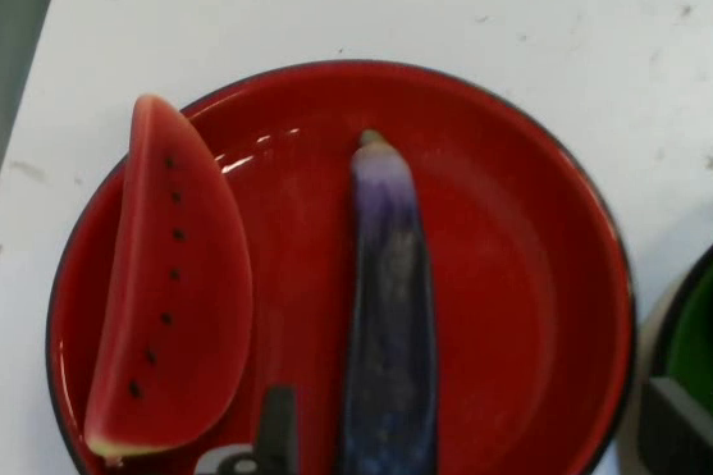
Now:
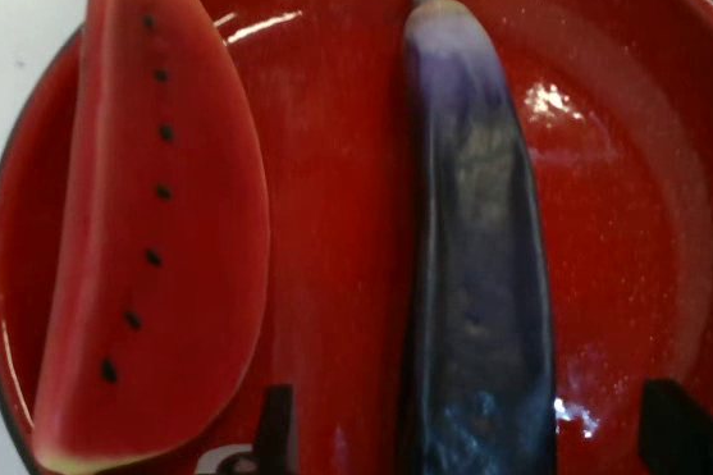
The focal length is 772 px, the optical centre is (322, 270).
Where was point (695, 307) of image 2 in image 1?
[550, 362]
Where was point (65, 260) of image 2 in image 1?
[110, 318]
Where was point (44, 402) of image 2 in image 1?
[92, 408]
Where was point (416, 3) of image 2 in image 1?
[360, 144]
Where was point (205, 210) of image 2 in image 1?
[204, 287]
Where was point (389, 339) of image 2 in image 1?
[335, 383]
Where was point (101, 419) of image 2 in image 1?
[128, 421]
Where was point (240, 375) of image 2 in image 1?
[224, 404]
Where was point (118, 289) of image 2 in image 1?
[142, 338]
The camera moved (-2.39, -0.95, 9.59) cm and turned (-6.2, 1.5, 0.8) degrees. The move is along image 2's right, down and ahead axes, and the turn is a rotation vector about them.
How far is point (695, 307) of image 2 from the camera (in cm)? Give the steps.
Match in image 1: (550, 362)
Lens distortion: small
Corrected for the turn = (550, 362) rotated by (6.2, -1.5, -0.8) degrees = (527, 275)
Parallax in x = 527 − 695 = -168 px
Pixels from centre = 527 − 322 = 205 px
Depth = (focal length × move right − pixels from centre × move ahead) ÷ parallax = (772 × (-2.39) − 205 × 9.59) ÷ (-168) = (-1845.08 − 1965.95) ÷ (-168) = -3811.03 ÷ (-168) = 22.7 cm
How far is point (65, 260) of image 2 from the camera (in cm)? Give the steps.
Match in image 1: (110, 318)
Lens distortion: small
Corrected for the turn = (110, 318) rotated by (6.2, -1.5, -0.8) degrees = (88, 238)
Parallax in x = 88 − 65 = 23 px
Pixels from centre = 88 − 322 = -234 px
Depth = (focal length × move right − pixels from centre × move ahead) ÷ parallax = (772 × (-2.39) − (-234) × 9.59) ÷ 23 = (-1845.08 − (-2244.06)) ÷ 23 = 398.98 ÷ 23 = 17.3 cm
